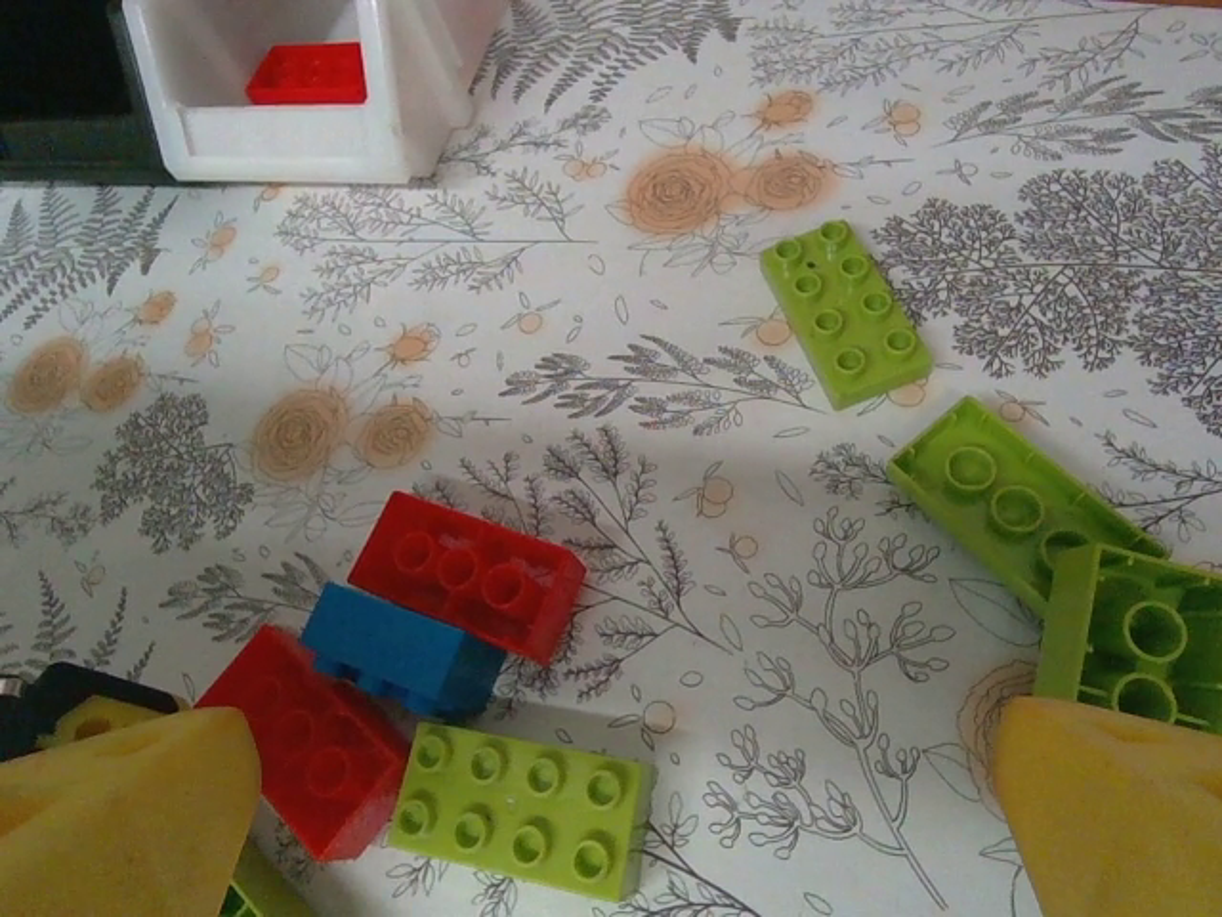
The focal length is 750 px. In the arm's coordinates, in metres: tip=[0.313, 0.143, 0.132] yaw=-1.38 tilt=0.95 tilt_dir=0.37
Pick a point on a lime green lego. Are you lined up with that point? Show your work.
Lime green lego: pixel (524, 810)
Spot straight below the gripper: (732, 801)
Gap right in the picture ≈ -0.051 m
Gap up in the picture ≈ -0.001 m
Picture right, in the arm's axes = (cos(yaw), sin(yaw)) = (cos(-1.38), sin(-1.38)) = (0.190, -0.982)
Picture up, in the arm's axes = (-sin(yaw), cos(yaw)) = (0.982, 0.190)
Move = gap right × picture right + gap up × picture up = -0.051 × (0.190, -0.982) + (-0.001) × (0.982, 0.190) = (-0.011, 0.050) m
Target = tip + move = (0.313, 0.143) + (-0.011, 0.050) = (0.302, 0.193) m
Distance to move = √((-0.011)² + 0.050²) = 0.051 m
Lined up (within 0.02 m)? 0.051 ≥ 0.02, so no
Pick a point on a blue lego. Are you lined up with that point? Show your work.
Blue lego: pixel (405, 658)
Spot straight below the gripper: (732, 801)
Gap right in the picture ≈ -0.081 m
Gap up in the picture ≈ 0.036 m
Picture right, in the arm's axes = (cos(yaw), sin(yaw)) = (cos(-1.38), sin(-1.38)) = (0.190, -0.982)
Picture up, in the arm's axes = (-sin(yaw), cos(yaw)) = (0.982, 0.190)
Move = gap right × picture right + gap up × picture up = -0.081 × (0.190, -0.982) + 0.036 × (0.982, 0.190) = (0.020, 0.086) m
Target = tip + move = (0.313, 0.143) + (0.020, 0.086) = (0.333, 0.229) m
Distance to move = √(0.020² + 0.086²) = 0.088 m
Lined up (within 0.02 m)? 0.088 ≥ 0.02, so no
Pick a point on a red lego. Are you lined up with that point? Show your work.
Red lego: pixel (440, 562)
Spot straight below the gripper: (732, 801)
Gap right in the picture ≈ -0.078 m
Gap up in the picture ≈ 0.066 m
Picture right, in the arm's axes = (cos(yaw), sin(yaw)) = (cos(-1.38), sin(-1.38)) = (0.190, -0.982)
Picture up, in the arm's axes = (-sin(yaw), cos(yaw)) = (0.982, 0.190)
Move = gap right × picture right + gap up × picture up = -0.078 × (0.190, -0.982) + 0.066 × (0.982, 0.190) = (0.050, 0.089) m
Target = tip + move = (0.313, 0.143) + (0.050, 0.089) = (0.363, 0.232) m
Distance to move = √(0.050² + 0.089²) = 0.102 m
Lined up (within 0.02 m)? 0.102 ≥ 0.02, so no
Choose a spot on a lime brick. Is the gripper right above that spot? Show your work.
Lime brick: pixel (982, 482)
Spot straight below the gripper: (732, 801)
Gap right in the picture ≈ 0.077 m
Gap up in the picture ≈ 0.076 m
Picture right, in the arm's axes = (cos(yaw), sin(yaw)) = (cos(-1.38), sin(-1.38)) = (0.190, -0.982)
Picture up, in the arm's axes = (-sin(yaw), cos(yaw)) = (0.982, 0.190)
Move = gap right × picture right + gap up × picture up = 0.077 × (0.190, -0.982) + 0.076 × (0.982, 0.190) = (0.089, -0.061) m
Target = tip + move = (0.313, 0.143) + (0.089, -0.061) = (0.402, 0.082) m
Distance to move = √(0.089² + (-0.061)²) = 0.108 m
Lined up (within 0.02 m)? 0.108 ≥ 0.02, so no
